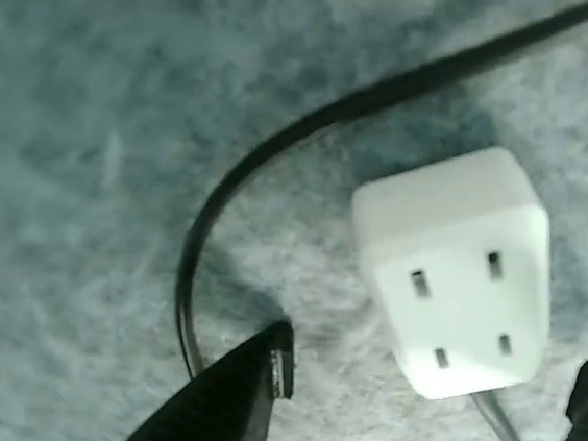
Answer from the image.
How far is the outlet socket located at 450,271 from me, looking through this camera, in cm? About 8.4 cm
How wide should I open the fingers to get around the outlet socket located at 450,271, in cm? About 3.2 cm
